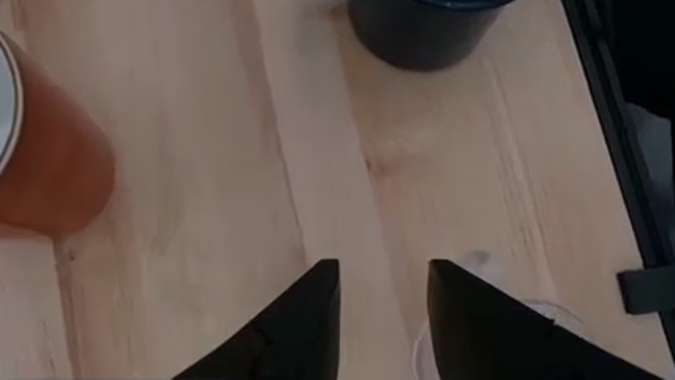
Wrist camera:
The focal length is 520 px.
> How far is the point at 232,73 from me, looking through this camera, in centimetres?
31.2
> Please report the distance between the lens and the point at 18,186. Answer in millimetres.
197
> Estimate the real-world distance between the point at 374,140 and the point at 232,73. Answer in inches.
3.7
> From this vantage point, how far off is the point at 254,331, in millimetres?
72
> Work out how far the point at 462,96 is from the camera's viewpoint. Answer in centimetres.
31.8
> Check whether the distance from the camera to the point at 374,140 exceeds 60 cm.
no
